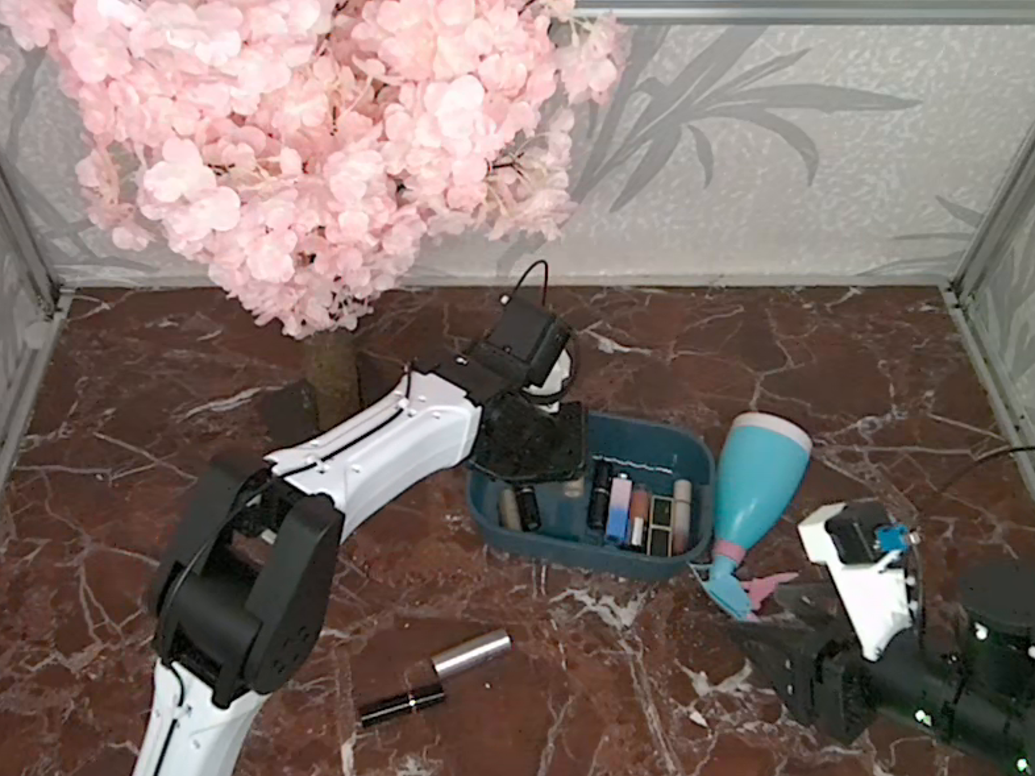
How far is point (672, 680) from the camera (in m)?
0.909
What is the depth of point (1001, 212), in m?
1.163
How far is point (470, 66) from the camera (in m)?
0.655
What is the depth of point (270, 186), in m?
0.618
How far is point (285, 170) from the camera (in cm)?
61.9
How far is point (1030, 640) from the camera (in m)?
0.509
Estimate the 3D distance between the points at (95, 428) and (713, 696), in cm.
71.7
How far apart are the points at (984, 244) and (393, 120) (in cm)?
86.9
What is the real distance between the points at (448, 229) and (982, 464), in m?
0.684
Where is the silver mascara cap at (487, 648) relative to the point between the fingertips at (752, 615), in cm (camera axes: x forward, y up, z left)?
20.6, -8.3, 18.7
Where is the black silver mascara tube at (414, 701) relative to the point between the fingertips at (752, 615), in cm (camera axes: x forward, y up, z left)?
17.1, -12.1, 25.5
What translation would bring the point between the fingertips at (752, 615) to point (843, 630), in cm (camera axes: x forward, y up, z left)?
-9.9, 1.6, -2.7
